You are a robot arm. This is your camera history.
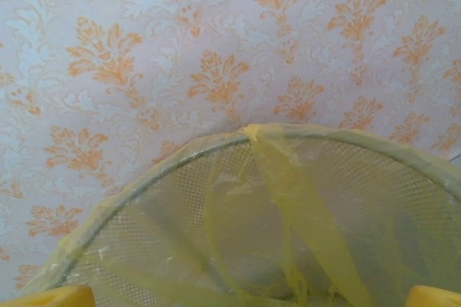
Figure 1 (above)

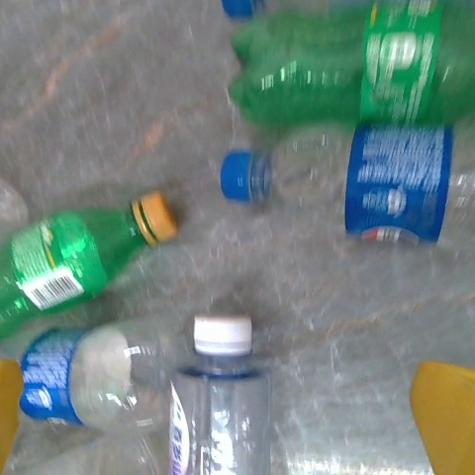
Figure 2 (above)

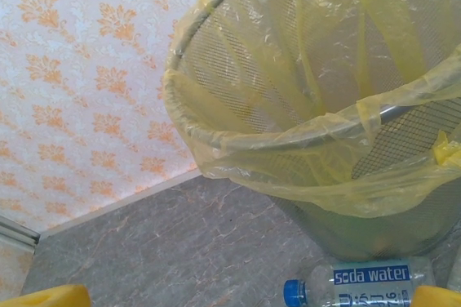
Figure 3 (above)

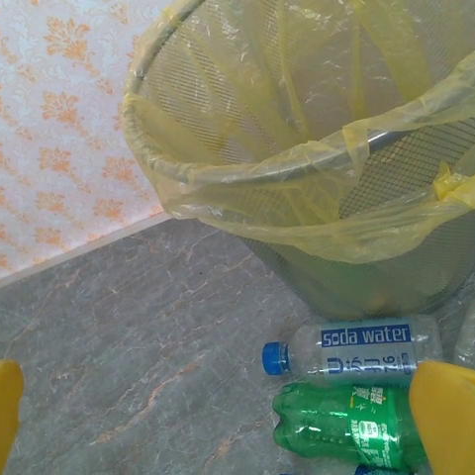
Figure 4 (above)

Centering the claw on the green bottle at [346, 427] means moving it 103 mm to the right and 200 mm down.
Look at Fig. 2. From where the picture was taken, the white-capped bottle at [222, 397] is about 189 mm away.
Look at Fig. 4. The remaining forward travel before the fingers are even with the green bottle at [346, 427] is 140 mm.
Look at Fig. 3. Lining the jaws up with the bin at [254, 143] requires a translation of 3 mm to the right and 13 mm up.
